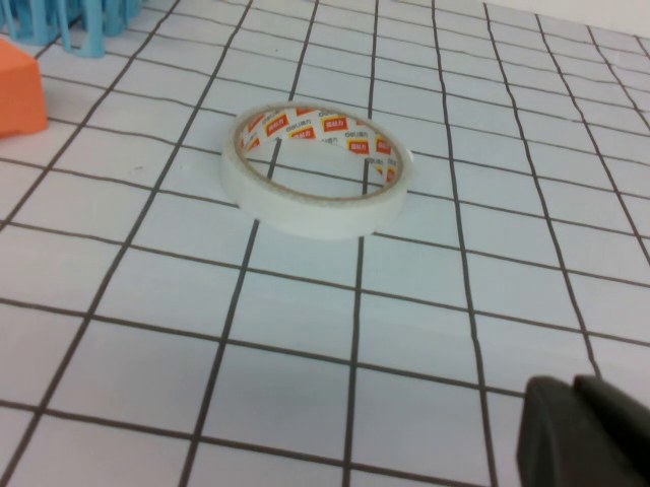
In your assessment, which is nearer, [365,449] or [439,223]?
[365,449]

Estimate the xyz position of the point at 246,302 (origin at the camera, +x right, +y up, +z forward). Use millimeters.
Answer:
(-26, -20, 227)

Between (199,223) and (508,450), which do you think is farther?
(199,223)

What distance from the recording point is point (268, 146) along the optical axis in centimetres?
30.5

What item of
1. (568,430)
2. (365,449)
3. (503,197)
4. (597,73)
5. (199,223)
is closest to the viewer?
(568,430)

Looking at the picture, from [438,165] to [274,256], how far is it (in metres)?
0.118

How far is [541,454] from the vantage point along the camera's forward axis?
98mm

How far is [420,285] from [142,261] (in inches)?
4.36

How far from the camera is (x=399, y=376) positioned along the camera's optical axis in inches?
8.46

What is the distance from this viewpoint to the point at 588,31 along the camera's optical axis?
0.516 m

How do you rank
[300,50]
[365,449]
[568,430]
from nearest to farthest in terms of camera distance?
[568,430], [365,449], [300,50]

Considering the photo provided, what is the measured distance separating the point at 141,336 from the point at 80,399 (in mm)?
29

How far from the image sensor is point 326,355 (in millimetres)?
216

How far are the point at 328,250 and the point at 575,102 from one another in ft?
0.801

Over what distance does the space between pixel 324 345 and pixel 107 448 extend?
0.258ft

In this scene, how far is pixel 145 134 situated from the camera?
29.8 cm

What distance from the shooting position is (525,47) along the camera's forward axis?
46.5 cm

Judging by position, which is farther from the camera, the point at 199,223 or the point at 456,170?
the point at 456,170

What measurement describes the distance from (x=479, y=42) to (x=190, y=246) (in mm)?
312

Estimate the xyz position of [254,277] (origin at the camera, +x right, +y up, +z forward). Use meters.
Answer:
(-0.024, -0.011, 0.238)

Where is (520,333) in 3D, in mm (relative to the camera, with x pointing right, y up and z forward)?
(80, -33, 241)

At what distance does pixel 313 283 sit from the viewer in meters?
0.241

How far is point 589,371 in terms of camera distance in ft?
0.764
